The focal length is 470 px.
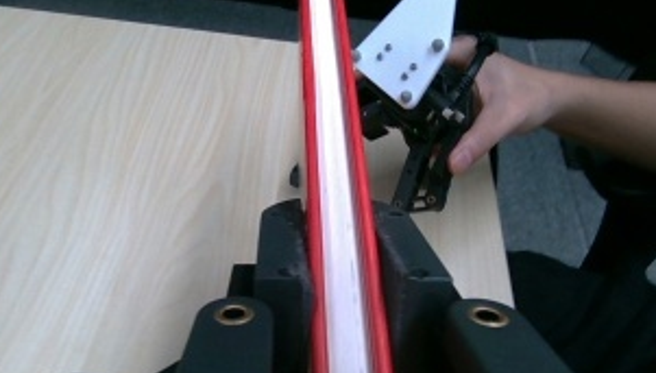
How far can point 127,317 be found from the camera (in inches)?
12.16

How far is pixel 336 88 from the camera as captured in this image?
4.67 inches

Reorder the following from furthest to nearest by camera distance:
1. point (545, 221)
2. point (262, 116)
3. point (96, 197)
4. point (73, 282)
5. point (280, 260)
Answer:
point (545, 221)
point (262, 116)
point (96, 197)
point (73, 282)
point (280, 260)

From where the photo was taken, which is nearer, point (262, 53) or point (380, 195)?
point (380, 195)

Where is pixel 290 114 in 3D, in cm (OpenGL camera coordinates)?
(-3.7, 6.9, -45.6)

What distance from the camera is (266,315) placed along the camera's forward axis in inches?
2.77

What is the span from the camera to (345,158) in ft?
0.327

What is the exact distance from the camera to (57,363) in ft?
0.930

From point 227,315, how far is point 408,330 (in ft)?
0.100

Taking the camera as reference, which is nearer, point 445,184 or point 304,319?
point 304,319

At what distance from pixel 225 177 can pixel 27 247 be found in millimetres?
160

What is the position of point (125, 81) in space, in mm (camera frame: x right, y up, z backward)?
(-202, 104, -459)

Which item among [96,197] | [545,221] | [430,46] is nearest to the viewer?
[430,46]

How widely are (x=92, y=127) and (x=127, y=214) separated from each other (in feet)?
0.358

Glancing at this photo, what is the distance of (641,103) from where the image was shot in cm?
38.3

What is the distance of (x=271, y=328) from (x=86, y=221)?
33.7 centimetres

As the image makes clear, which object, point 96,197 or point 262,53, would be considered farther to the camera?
point 262,53

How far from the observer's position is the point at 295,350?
0.078m

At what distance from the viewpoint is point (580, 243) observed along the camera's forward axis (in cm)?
124.8

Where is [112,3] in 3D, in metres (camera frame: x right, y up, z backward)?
(-0.716, 0.606, -1.533)

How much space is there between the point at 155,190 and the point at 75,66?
0.191m

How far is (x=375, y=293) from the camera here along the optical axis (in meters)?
0.082
